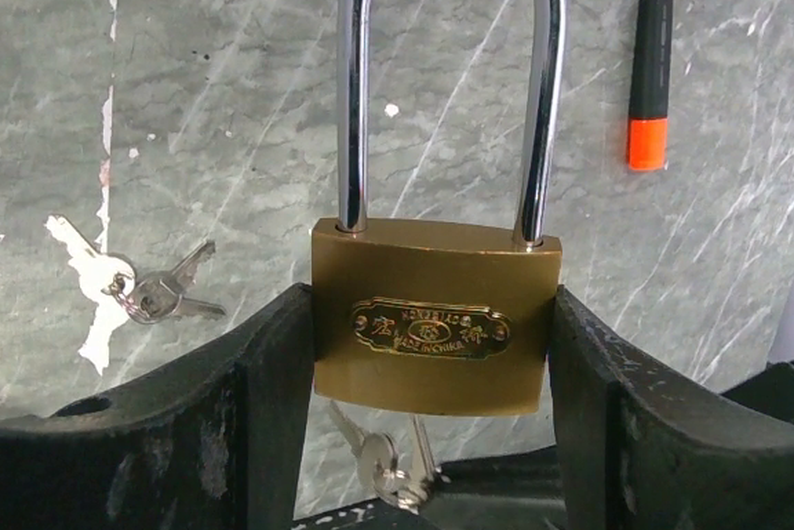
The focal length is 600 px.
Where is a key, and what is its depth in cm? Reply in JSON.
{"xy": [156, 301], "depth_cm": 24.4}
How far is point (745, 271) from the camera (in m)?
0.531
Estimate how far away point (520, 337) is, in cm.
13.8
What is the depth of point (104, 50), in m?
0.210
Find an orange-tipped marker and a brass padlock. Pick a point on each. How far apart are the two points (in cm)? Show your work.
Orange-tipped marker: pixel (655, 4), depth: about 35.3 cm
Brass padlock: pixel (432, 290), depth: about 13.3 cm
Offset in the image plane: about 19.1 cm
Depth offset = 35.3 - 13.3 = 22.0 cm
Distance = sqrt(offset in the image plane^2 + depth offset^2) = sqrt(19.1^2 + 22.0^2) = 29.1 cm
